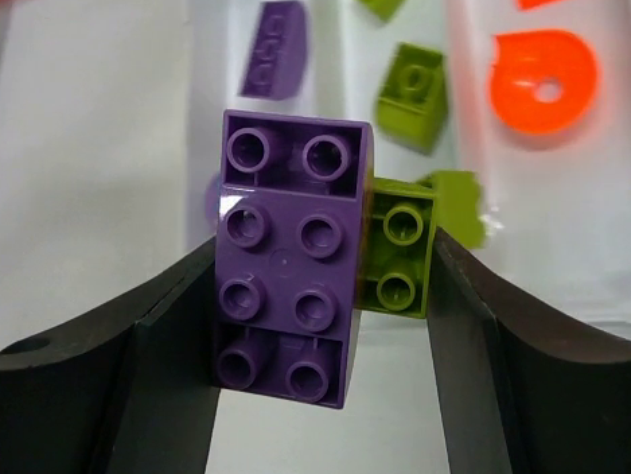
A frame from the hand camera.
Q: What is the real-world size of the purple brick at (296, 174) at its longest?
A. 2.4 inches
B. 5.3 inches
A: A. 2.4 inches
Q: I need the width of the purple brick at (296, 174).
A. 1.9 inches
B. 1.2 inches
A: B. 1.2 inches
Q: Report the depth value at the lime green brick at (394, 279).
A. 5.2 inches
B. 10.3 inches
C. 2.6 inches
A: A. 5.2 inches
